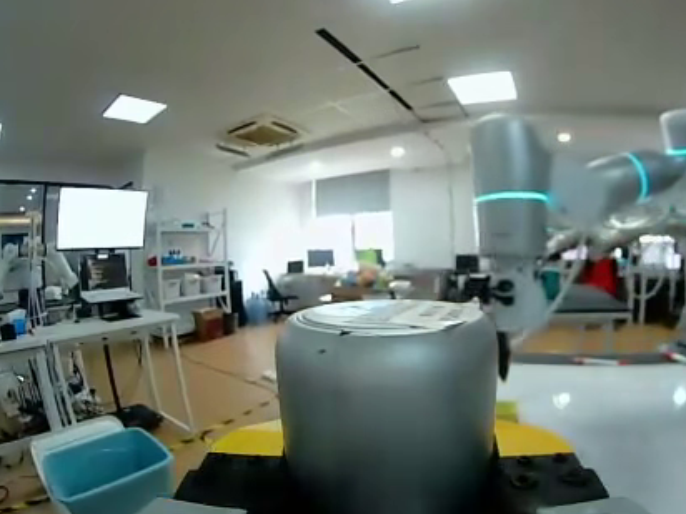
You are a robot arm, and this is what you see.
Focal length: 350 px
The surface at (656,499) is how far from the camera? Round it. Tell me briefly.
Close to 0.2 meters.
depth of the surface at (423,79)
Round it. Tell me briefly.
2.9 meters, roughly.
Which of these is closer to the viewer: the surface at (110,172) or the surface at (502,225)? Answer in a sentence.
That would be the surface at (502,225).
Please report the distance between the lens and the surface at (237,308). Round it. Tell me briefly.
Looks like 5.1 meters.
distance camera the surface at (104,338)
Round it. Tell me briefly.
Approximately 1.3 meters.
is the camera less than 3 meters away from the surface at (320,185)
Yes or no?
No
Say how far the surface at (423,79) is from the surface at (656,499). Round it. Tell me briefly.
Around 3.4 meters.
